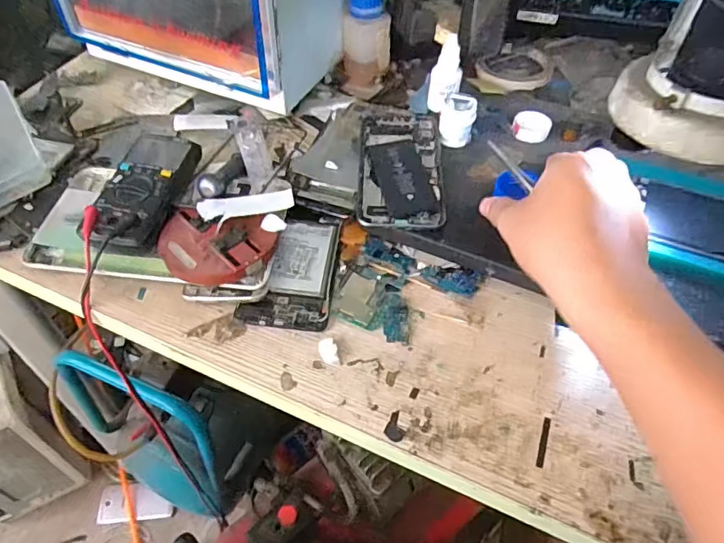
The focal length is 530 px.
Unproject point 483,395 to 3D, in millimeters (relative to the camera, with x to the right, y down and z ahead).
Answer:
(84, 87, 375)

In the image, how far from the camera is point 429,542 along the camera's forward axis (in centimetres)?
77.8

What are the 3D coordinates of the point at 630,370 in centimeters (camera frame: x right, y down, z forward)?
(14.3, 5.3, 29.1)

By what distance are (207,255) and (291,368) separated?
0.111 meters

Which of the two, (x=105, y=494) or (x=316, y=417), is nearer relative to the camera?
(x=316, y=417)

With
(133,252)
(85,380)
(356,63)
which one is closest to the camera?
(133,252)

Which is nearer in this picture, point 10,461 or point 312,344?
point 312,344

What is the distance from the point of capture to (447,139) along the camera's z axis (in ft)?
1.660

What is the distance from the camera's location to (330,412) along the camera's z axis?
36.3 centimetres

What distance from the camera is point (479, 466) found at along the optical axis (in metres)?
0.344

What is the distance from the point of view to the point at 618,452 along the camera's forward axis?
353 millimetres

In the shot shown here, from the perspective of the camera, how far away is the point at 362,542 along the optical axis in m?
0.715

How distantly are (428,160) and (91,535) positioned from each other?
3.170 feet

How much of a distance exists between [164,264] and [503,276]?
272mm

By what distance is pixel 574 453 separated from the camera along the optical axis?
352mm

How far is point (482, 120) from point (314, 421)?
0.339 metres

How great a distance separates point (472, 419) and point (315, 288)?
0.154m

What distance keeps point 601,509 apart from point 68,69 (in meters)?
0.685

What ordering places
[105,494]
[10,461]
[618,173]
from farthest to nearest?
[105,494] → [10,461] → [618,173]

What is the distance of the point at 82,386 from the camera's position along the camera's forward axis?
74.3cm

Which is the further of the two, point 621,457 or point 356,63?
point 356,63

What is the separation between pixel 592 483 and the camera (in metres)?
0.339

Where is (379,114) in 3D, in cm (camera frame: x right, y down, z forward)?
(1.7, -16.0, 53.9)
